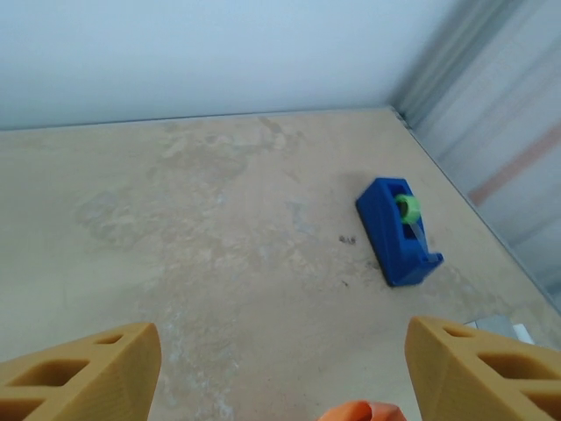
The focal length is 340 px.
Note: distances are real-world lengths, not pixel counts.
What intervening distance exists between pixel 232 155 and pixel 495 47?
0.56 metres

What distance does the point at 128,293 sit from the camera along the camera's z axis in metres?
0.36

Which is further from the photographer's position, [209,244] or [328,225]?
[328,225]

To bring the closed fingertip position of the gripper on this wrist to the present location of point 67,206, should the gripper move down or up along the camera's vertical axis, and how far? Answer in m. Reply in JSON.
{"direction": "up", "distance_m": 0.036}

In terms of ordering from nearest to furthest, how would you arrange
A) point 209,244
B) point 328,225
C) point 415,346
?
point 415,346, point 209,244, point 328,225

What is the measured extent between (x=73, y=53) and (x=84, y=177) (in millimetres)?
168

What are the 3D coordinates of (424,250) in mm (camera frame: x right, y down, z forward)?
(201, 57, 464)

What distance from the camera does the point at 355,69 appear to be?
2.336 feet

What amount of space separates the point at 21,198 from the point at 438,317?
1.827ft

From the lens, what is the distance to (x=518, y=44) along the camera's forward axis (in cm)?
62.2

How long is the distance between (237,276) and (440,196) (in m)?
0.44

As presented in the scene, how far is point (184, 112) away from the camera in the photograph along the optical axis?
59.8 cm

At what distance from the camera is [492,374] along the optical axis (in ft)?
0.20

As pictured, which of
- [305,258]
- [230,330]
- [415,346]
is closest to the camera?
[415,346]

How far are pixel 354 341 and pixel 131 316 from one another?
26.0cm

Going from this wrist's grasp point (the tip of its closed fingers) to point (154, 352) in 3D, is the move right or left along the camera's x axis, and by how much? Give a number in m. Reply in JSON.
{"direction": "left", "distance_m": 0.034}

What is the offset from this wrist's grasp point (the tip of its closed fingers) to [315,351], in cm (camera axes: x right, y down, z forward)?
(4.4, 13.2, 30.2)

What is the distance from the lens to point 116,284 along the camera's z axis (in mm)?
366

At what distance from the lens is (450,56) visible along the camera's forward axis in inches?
28.41

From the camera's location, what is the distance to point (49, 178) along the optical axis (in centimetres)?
41.0

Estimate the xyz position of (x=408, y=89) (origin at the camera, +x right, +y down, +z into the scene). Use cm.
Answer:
(31.9, -28.6, 82.1)

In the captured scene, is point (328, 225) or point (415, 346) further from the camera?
point (328, 225)

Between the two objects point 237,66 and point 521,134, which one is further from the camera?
point 521,134

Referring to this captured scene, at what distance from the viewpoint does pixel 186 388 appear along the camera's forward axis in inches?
13.05

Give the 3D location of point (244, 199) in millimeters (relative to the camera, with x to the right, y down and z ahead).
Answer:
(-47, -12, 491)

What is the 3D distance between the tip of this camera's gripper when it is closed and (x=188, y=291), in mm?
316

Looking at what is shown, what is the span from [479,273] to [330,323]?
0.31m
